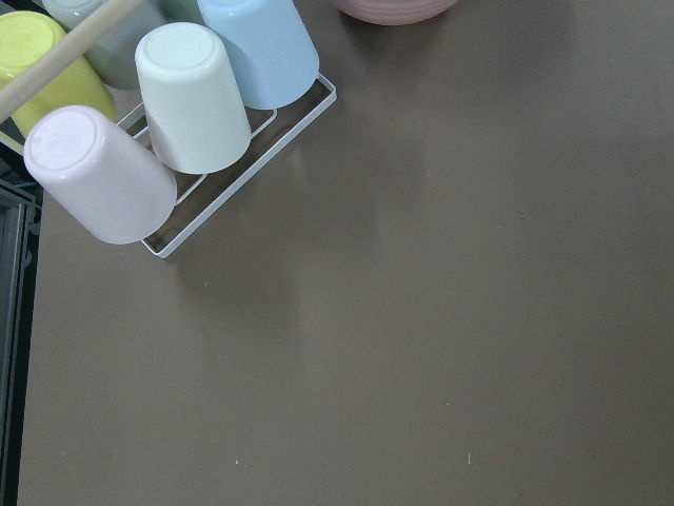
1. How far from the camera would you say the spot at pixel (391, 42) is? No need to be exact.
~479 mm
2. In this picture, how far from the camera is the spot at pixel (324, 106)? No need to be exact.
~465 mm
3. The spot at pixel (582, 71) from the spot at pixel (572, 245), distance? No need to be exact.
~169 mm
